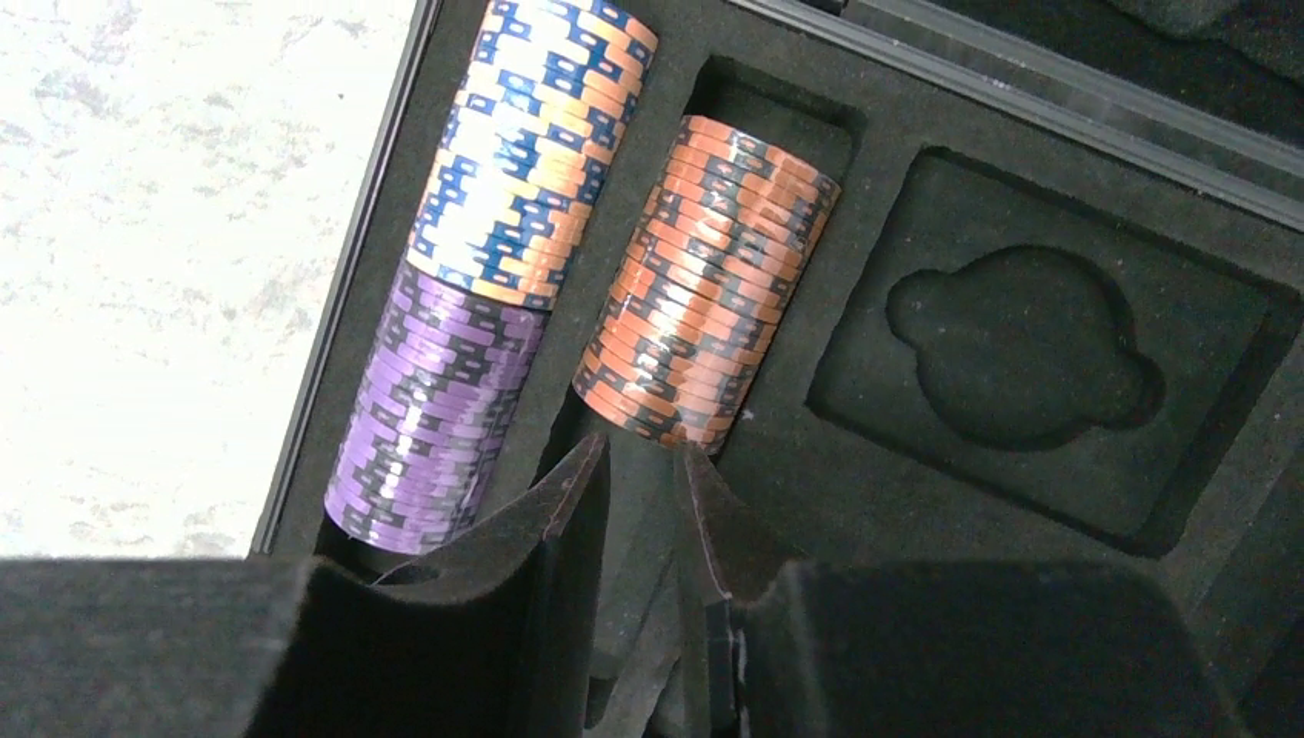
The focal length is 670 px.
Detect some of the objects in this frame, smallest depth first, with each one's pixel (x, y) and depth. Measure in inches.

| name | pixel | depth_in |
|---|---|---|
| orange poker chip | [737, 139] | 5.4 |
| orange poker chip | [748, 208] | 5.4 |
| orange poker chip | [725, 232] | 5.5 |
| orange poker chip | [700, 146] | 5.5 |
| orange poker chip | [740, 277] | 5.6 |
| orange poker chip | [795, 217] | 5.6 |
| orange poker chip | [712, 319] | 5.6 |
| orange poker chip | [660, 311] | 5.7 |
| orange poker chip | [634, 328] | 5.7 |
| orange poker chip | [631, 398] | 5.8 |
| orange poker chip | [640, 260] | 5.8 |
| orange poker chip | [783, 283] | 5.8 |
| orange poker chip | [606, 345] | 5.9 |
| purple poker chip | [460, 337] | 6.0 |
| orange poker chip | [595, 355] | 6.0 |
| purple poker chip | [408, 274] | 6.0 |
| purple poker chip | [403, 359] | 6.1 |
| purple poker chip | [408, 394] | 6.1 |
| purple poker chip | [434, 418] | 6.1 |
| purple poker chip | [380, 372] | 6.2 |

